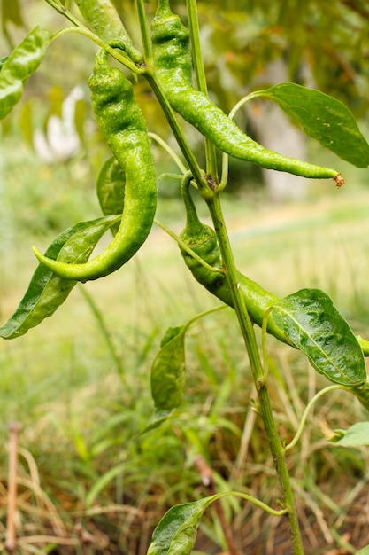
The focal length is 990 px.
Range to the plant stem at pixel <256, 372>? The depth is 538 millimeters.
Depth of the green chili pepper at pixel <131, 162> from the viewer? It's 483 millimeters away.
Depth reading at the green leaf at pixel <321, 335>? It's roughly 507 millimeters from the lens.
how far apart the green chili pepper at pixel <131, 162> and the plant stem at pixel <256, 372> Estimated: 138 millimeters.
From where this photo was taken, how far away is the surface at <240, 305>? About 527 millimeters.
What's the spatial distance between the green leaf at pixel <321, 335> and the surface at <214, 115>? 124 millimeters
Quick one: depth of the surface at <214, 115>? About 484 millimeters from the camera.
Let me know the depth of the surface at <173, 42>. Roughly 509 millimeters.
